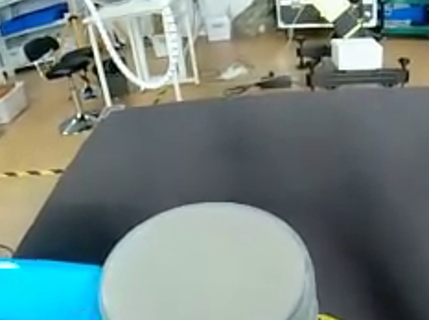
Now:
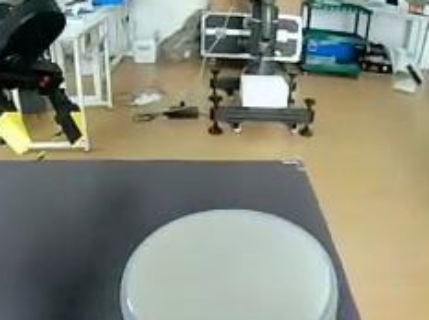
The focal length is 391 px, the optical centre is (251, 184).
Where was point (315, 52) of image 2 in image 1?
[390, 16]
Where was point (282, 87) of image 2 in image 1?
[375, 48]
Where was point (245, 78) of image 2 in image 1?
[338, 42]
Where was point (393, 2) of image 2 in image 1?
out of view
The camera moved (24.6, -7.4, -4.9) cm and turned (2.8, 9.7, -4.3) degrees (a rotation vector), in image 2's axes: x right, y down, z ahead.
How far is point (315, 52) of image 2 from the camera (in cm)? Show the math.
Same point in image 1: (390, 16)
Lens distortion: too large to triangulate
Depth by eye ~ 382.4 cm
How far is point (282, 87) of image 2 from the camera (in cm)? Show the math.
Same point in image 1: (375, 48)
Lens distortion: too large to triangulate
Depth by eye ~ 247.4 cm
